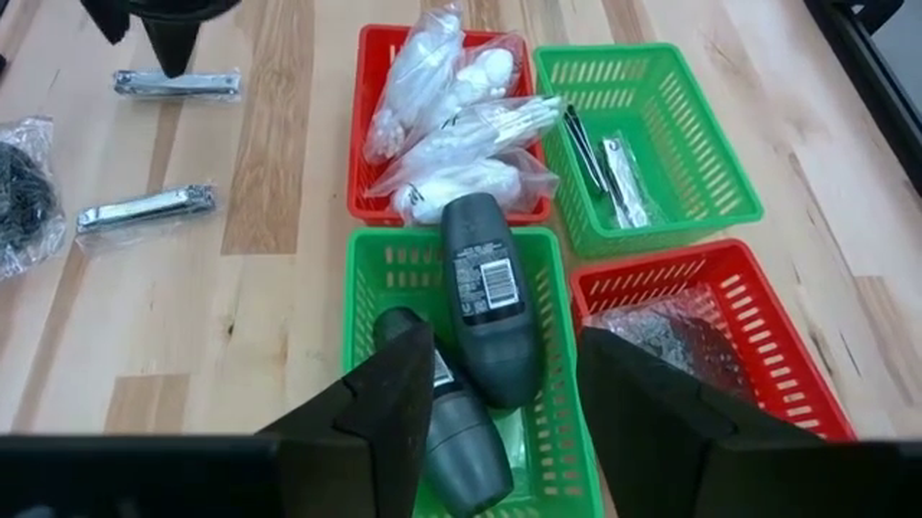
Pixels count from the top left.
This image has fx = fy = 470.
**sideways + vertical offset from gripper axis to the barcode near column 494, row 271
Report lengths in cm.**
Right by 0.6cm and down by 2.9cm.

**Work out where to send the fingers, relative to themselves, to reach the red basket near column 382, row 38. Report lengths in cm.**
Left by 6.4cm, up by 8.8cm and forward by 25.7cm.

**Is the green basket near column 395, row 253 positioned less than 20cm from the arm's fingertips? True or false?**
True.

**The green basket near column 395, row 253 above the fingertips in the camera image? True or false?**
True.

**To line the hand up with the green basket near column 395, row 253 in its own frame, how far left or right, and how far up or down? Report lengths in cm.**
Left by 4.7cm and down by 3.1cm.

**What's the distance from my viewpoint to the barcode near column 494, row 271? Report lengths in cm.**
23.0cm.

